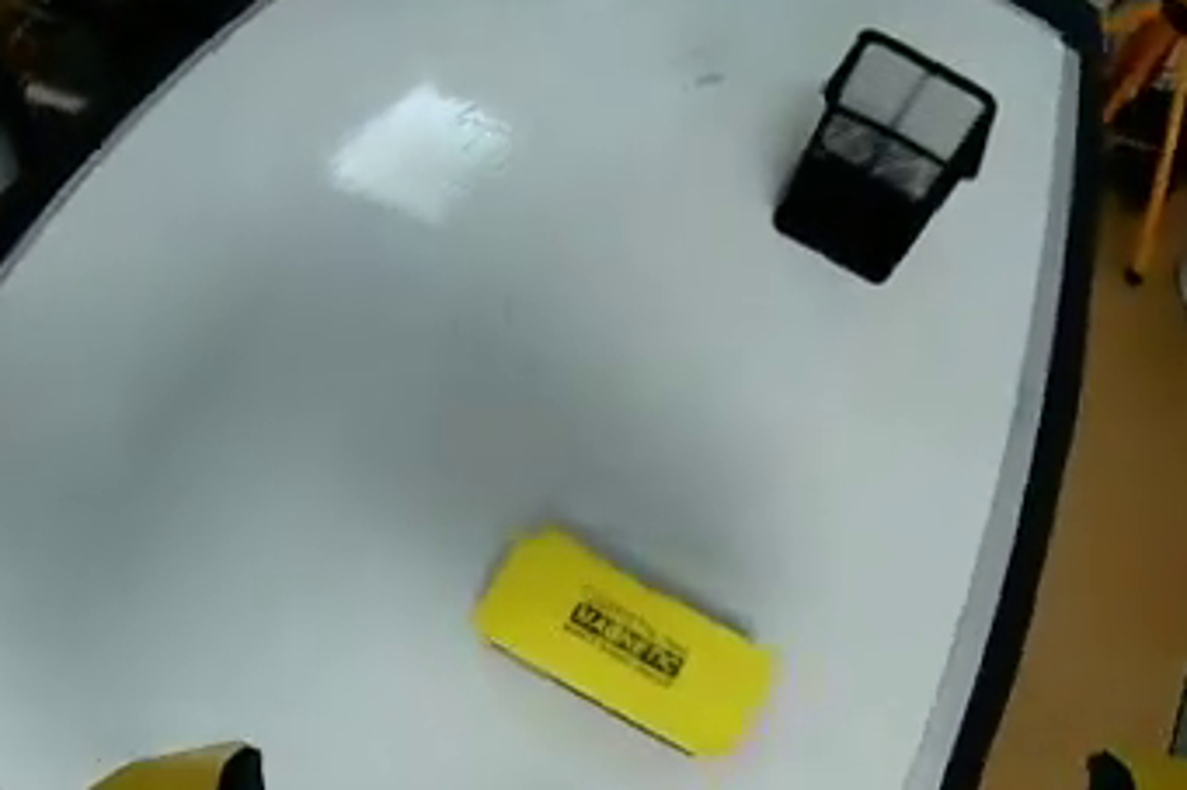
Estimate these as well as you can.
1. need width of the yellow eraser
~4.7 centimetres
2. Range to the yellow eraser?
~27.0 centimetres
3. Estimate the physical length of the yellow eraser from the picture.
~11.1 centimetres
